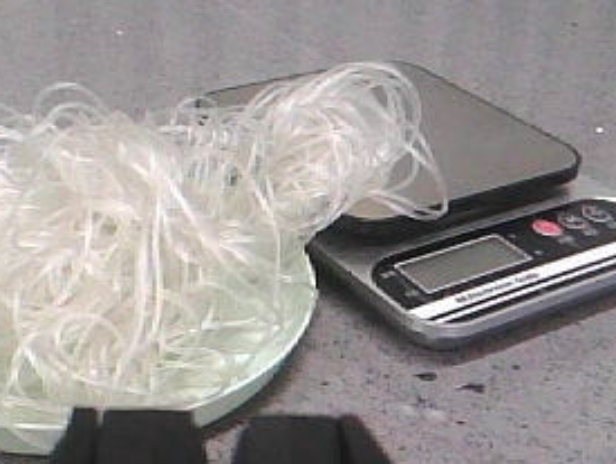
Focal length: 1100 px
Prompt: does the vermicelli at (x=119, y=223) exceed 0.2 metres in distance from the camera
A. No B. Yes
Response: B

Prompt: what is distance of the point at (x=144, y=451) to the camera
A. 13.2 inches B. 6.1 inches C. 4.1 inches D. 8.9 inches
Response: C

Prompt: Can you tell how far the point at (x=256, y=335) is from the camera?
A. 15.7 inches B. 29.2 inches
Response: A

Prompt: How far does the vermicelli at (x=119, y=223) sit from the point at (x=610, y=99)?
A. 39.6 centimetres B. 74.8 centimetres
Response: A

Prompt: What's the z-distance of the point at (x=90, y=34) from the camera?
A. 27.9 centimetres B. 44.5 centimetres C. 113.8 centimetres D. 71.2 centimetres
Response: D

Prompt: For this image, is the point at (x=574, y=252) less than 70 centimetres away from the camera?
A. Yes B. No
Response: A

